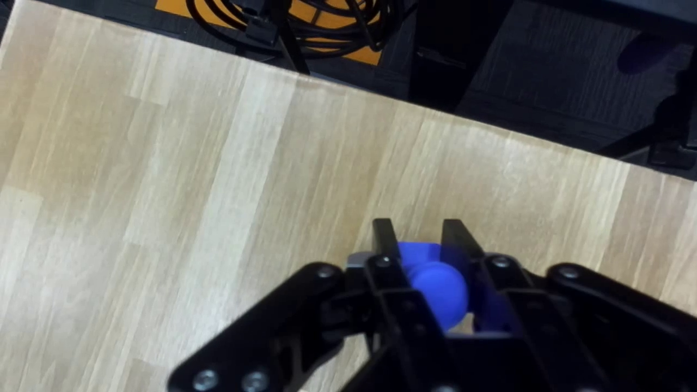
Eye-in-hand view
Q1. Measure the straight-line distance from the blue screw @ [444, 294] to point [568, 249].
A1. 3.7 inches

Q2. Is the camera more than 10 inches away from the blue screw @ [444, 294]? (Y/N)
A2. N

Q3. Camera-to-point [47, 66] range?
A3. 9.2 inches

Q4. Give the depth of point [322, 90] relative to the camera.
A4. 8.3 inches

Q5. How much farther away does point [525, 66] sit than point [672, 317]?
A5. 37.5 inches

